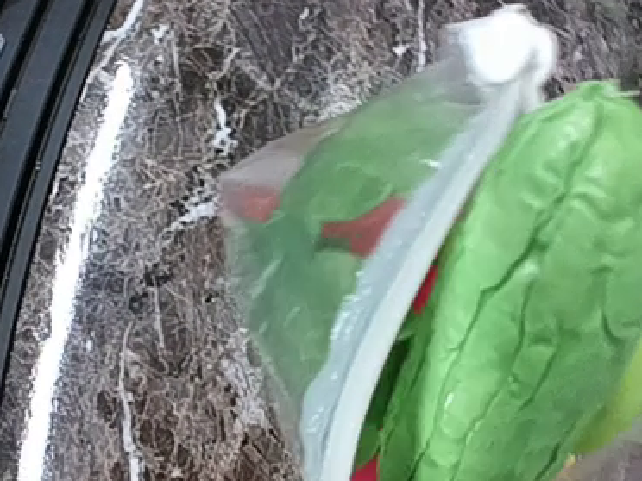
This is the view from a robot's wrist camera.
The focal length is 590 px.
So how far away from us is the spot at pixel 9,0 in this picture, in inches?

12.0 in.

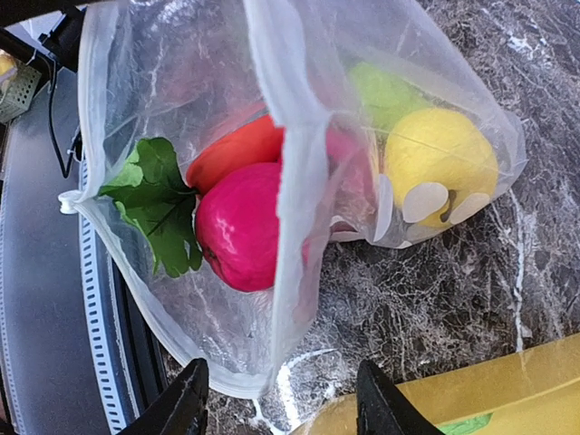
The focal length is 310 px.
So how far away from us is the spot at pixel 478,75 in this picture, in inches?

9.2 in.

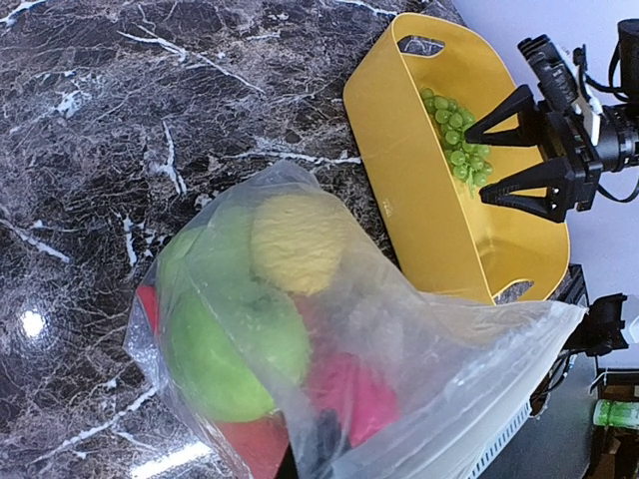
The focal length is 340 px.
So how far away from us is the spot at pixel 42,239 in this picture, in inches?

8.4 in.

